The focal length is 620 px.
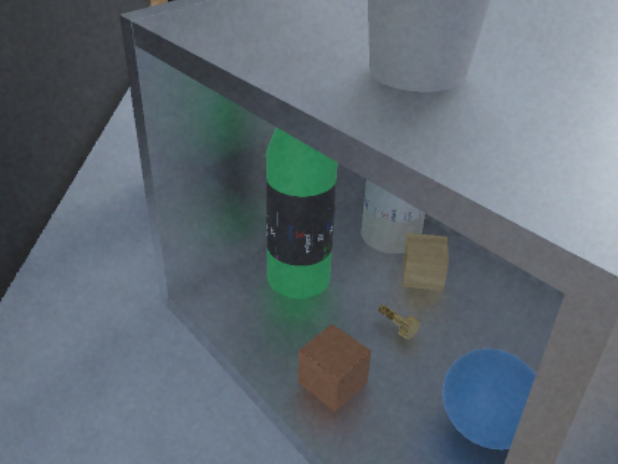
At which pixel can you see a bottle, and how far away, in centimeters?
(299, 217), 51.9 centimeters

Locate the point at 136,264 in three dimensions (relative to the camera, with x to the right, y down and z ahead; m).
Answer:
(-0.181, 0.034, 0.630)

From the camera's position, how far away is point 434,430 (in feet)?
1.570

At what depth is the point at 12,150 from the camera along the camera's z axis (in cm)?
61.0

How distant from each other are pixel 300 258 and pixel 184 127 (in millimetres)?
154

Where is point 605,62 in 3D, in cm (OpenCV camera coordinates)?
(16.1, -9.4, 35.7)

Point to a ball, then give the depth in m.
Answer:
(487,395), 0.433 m

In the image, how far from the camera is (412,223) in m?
0.614

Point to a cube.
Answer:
[425,261]

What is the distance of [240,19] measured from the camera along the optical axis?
0.409m

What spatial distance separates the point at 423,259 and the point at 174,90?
26.9cm

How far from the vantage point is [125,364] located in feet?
1.736

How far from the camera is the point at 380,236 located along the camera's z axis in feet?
2.048

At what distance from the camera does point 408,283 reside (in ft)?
1.947

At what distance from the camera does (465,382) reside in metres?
0.443
